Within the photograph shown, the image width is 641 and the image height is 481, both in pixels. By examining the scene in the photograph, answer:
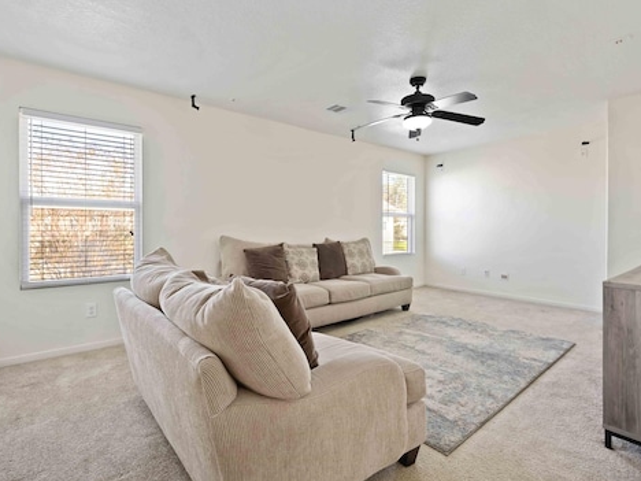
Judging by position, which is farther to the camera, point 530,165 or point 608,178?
point 530,165

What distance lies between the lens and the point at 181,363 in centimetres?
124

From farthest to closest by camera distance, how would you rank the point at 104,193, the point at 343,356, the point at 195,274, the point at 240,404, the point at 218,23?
the point at 104,193 → the point at 218,23 → the point at 195,274 → the point at 343,356 → the point at 240,404

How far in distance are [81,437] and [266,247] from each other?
8.18ft

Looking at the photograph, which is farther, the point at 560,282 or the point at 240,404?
the point at 560,282

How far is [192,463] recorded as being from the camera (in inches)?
54.8

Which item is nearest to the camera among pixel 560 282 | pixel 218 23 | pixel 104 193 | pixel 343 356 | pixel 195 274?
pixel 343 356

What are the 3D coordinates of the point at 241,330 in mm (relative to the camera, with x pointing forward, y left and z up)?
(1168, 250, -290)

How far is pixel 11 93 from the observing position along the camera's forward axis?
303 centimetres

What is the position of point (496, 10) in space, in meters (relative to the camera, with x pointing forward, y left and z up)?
(2.23, -1.12, 1.46)

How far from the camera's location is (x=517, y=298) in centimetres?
541

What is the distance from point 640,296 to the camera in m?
1.66

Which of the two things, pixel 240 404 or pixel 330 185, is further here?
pixel 330 185

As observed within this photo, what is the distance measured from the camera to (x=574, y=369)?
275cm

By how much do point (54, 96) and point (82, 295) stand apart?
5.78 ft

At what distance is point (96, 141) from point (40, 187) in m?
0.61

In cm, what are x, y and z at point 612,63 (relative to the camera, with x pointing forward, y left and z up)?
(289, -244, 147)

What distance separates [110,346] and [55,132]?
2.00 meters

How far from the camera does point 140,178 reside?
3.64 m

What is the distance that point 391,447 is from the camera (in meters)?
1.52

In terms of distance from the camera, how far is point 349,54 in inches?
111

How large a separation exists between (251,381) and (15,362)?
2976mm

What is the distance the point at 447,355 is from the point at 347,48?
8.65ft
